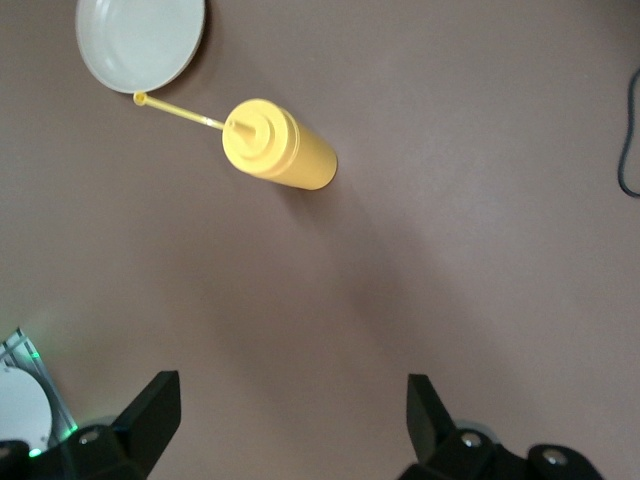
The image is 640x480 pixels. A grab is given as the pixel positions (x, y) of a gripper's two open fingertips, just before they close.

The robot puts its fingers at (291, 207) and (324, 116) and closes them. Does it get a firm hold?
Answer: No

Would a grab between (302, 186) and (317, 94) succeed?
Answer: No

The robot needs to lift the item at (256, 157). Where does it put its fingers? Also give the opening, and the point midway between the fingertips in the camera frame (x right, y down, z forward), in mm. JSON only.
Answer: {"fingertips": [[247, 184], [287, 98]], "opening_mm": 83, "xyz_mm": [-49, -88, 343]}

